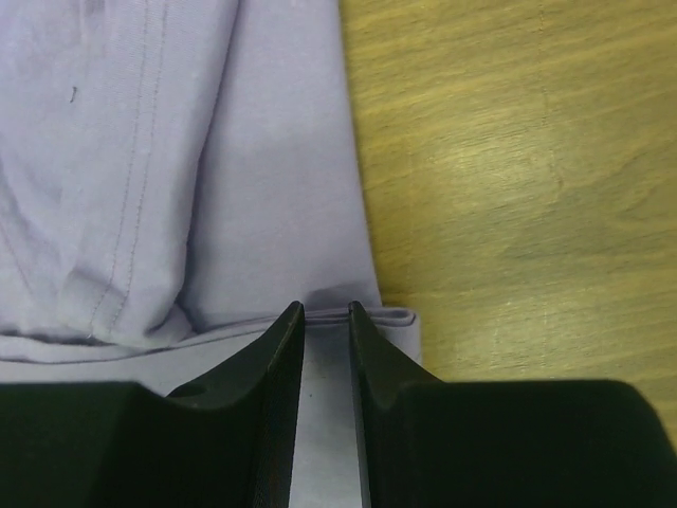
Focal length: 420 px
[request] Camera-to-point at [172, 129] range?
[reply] 140 mm
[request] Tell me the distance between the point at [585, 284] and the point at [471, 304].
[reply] 40 mm
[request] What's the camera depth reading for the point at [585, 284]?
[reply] 146 mm
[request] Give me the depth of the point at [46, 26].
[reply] 149 mm
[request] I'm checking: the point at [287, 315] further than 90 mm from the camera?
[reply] yes
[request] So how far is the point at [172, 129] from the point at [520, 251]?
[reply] 128 mm
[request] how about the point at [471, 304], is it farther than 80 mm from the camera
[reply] yes
